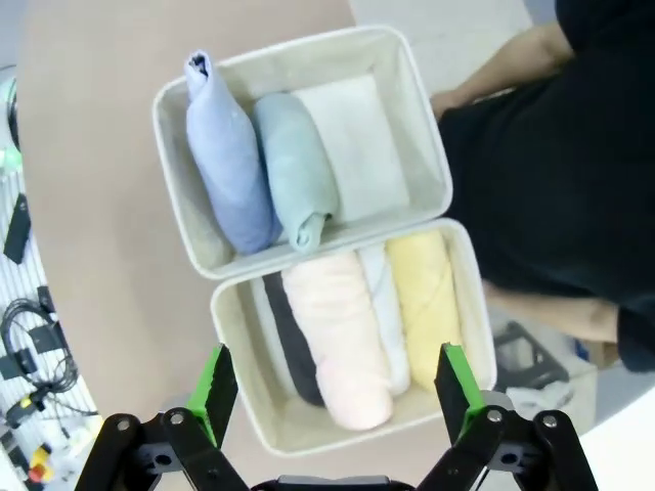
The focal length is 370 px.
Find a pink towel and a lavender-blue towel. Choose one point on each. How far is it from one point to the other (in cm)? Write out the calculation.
Pink towel: at (325, 288), depth ≈ 37.5 cm
Lavender-blue towel: at (219, 128), depth ≈ 34.0 cm
Offset across the image ≈ 18.9 cm
Depth offset = 37.5 − 34.0 = 3.5 cm
Distance = √(offset across the image² + depth offset²) = √(18.9² + 3.5²) = 19.2 cm
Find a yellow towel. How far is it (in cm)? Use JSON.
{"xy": [420, 260], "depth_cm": 43.4}
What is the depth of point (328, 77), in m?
0.46
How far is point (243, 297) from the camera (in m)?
0.49
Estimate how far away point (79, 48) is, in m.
0.46
